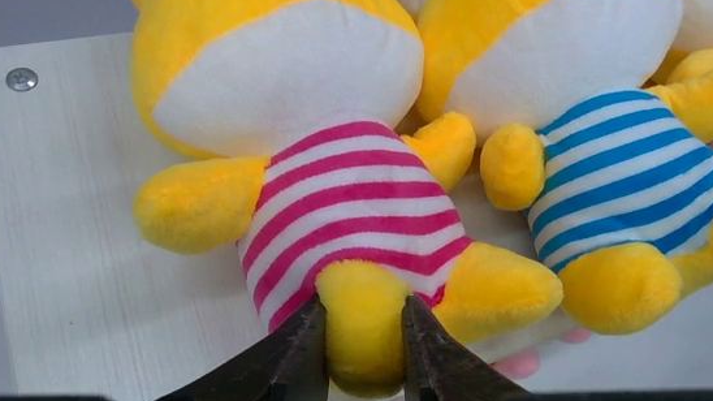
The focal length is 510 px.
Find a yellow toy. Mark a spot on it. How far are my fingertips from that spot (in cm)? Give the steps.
Where the fingertips would meet: at (366, 301), depth ≈ 14.9 cm
Yellow toy: at (276, 63), depth ≈ 16.0 cm
Forward = object depth - fingertip depth = 16.0 - 14.9 = 1.1 cm
Right of the fingertips ≈ -2.9 cm
Down from the fingertips ≈ -7.4 cm
Distance = √(forward² + right² + down²) = √(1.1² + (-2.9)² + (-7.4)²) = 8.0 cm
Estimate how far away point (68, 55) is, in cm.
22.4
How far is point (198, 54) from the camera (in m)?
0.157
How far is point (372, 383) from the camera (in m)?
0.134
